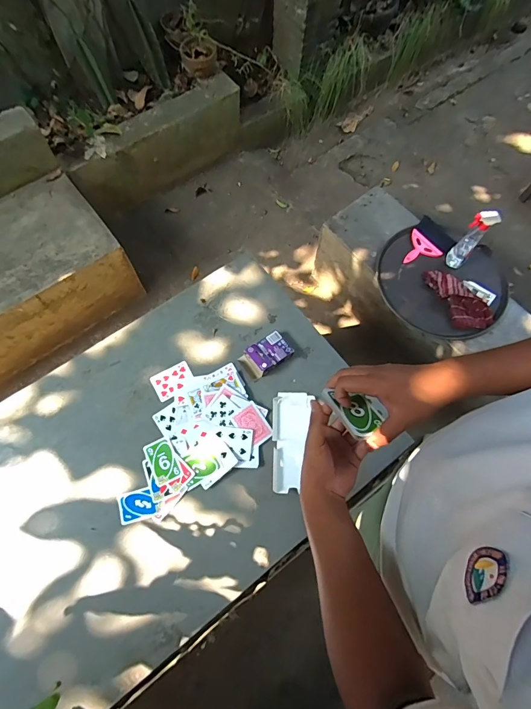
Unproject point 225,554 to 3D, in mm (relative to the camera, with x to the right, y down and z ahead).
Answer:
(-76, 383, 720)

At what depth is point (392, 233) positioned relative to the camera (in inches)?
54.75

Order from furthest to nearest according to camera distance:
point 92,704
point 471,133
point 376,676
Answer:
1. point 471,133
2. point 92,704
3. point 376,676

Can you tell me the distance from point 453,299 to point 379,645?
1135 mm

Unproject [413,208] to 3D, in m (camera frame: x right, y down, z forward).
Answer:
(0.777, -0.767, 1.966)

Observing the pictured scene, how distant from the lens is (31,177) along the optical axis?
136.1 cm

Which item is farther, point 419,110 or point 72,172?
point 419,110

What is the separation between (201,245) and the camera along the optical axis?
1740mm

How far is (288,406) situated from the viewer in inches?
32.16

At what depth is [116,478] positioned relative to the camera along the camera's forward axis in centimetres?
75.9

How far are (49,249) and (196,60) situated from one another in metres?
1.014

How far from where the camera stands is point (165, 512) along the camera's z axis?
74.0 centimetres

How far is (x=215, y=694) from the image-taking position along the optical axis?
3.829 ft

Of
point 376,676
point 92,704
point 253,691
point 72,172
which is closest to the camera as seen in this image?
point 376,676

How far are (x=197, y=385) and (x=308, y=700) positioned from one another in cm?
106.9

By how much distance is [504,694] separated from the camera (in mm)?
176

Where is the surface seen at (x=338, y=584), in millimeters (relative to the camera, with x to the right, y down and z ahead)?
(81, 255, 415)

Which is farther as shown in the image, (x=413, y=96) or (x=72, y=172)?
(x=413, y=96)

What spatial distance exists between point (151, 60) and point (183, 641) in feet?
6.371

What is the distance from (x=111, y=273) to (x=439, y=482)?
1.321m

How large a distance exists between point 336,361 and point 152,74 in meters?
1.526

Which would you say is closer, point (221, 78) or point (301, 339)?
point (301, 339)

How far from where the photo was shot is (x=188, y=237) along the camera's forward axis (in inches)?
68.60
